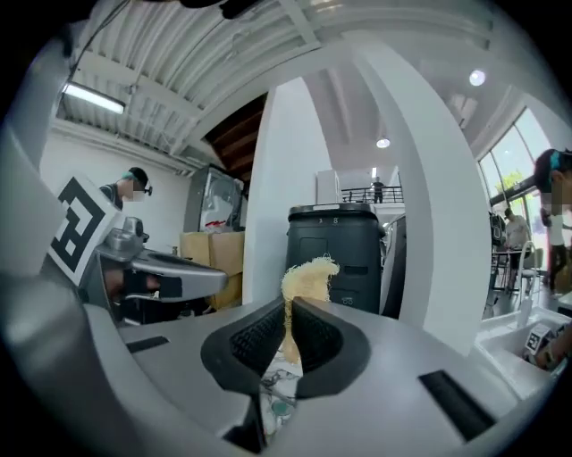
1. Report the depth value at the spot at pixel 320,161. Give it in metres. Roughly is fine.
2.41m.
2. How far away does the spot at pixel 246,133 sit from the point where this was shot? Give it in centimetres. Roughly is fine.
189cm.
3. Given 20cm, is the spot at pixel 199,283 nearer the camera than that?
Yep.
